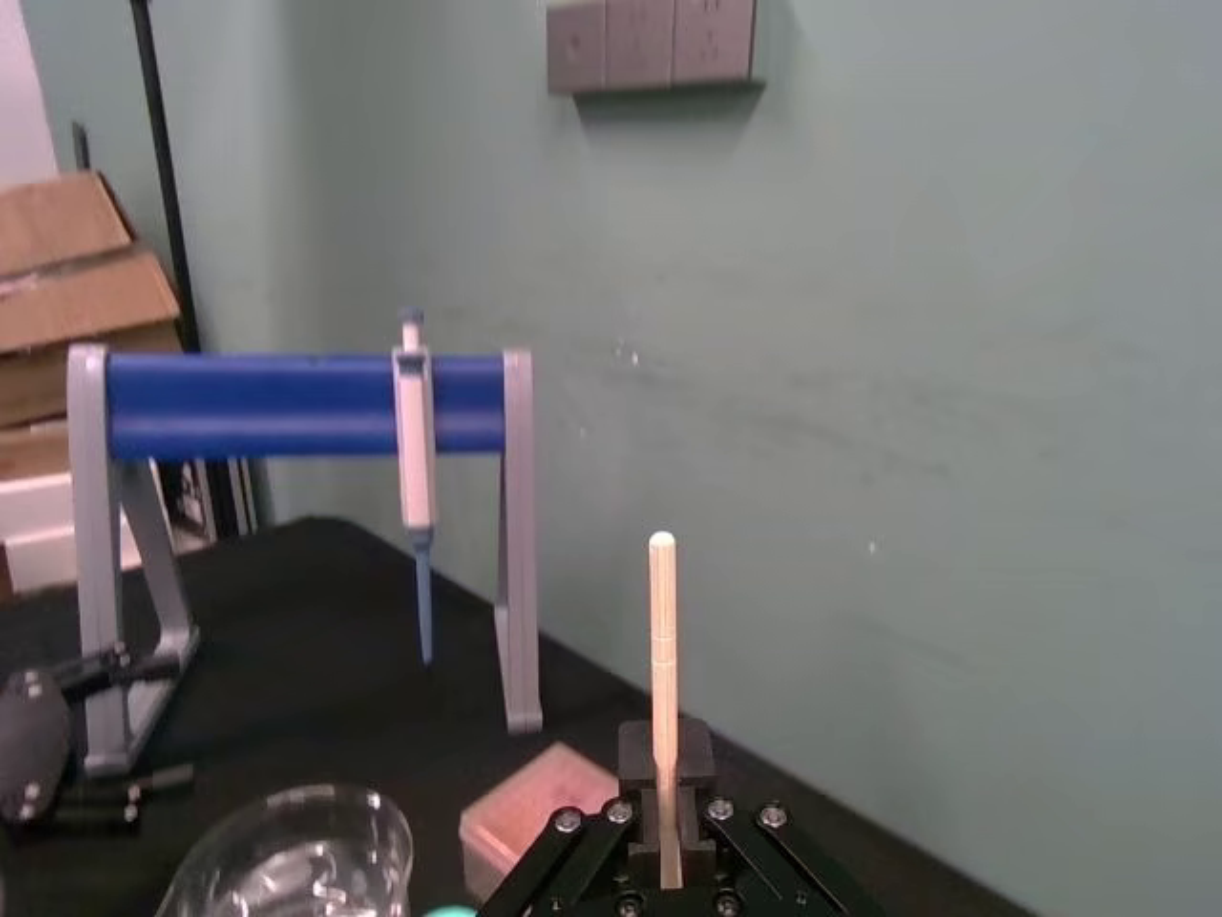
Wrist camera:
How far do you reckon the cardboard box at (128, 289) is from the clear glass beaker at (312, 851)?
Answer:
158.8 cm
